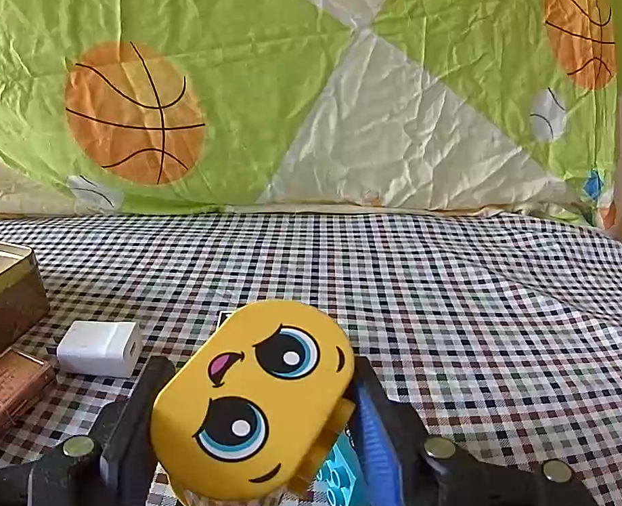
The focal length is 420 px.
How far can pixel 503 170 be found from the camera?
458 millimetres

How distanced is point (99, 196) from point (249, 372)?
41.8 cm

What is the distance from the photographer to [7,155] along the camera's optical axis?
390 millimetres

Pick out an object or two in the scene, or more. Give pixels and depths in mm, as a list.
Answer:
- yellow face block [252, 402]: 93 mm
- blue brick [342, 480]: 151 mm
- charger [101, 348]: 220 mm

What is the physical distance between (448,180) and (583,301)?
0.674 feet

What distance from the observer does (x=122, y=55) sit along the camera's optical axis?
356 millimetres

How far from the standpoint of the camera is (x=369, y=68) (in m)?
0.398

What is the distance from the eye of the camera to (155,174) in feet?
1.360

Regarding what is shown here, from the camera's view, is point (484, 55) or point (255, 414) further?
point (484, 55)

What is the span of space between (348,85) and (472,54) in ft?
0.495

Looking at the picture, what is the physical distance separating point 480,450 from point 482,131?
1.185ft

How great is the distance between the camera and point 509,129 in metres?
0.438

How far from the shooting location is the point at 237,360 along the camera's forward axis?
10.2cm

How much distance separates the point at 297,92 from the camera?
0.400m

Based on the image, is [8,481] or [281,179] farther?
[281,179]

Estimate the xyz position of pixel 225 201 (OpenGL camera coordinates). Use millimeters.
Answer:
(-93, 57, -449)

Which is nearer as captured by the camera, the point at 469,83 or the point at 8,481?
the point at 8,481

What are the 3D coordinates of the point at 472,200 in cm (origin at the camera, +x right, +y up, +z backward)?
(19.5, 6.2, -47.1)
